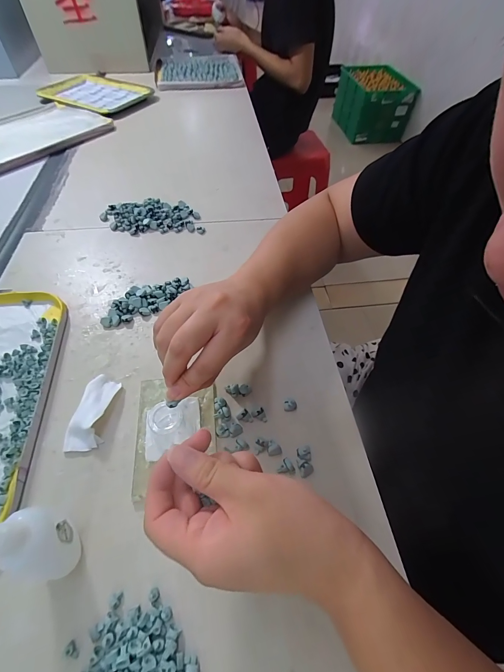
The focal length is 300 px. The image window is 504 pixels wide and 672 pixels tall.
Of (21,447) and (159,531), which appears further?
(21,447)

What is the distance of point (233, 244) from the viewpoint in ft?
1.437

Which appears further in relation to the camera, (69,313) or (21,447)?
(69,313)

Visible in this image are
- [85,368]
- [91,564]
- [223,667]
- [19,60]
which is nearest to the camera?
[223,667]

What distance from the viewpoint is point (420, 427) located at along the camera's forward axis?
0.410m

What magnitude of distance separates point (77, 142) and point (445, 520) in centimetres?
87.8

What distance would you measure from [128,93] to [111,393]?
868 mm

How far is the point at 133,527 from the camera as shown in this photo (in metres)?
0.224

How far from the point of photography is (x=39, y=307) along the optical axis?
348 mm

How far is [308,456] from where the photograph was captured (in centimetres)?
25.9

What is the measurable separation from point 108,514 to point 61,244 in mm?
370

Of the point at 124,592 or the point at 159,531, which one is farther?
the point at 124,592

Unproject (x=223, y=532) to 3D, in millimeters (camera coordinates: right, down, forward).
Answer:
(-15, 102, 153)

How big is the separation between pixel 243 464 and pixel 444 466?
31.0 centimetres

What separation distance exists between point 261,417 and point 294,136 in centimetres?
152.7

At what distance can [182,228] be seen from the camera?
1.480 ft

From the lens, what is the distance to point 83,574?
0.673ft

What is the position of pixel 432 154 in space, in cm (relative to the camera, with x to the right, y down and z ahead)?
(15.2, -15.3, 25.9)

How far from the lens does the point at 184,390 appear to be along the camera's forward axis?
23.0 centimetres

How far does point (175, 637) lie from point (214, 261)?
0.379 m

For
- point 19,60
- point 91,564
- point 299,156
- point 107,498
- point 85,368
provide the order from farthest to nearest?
point 299,156 > point 19,60 > point 85,368 > point 107,498 > point 91,564

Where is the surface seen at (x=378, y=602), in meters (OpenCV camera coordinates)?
(0.059, 0.126, 0.142)

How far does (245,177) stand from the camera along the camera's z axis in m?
0.559
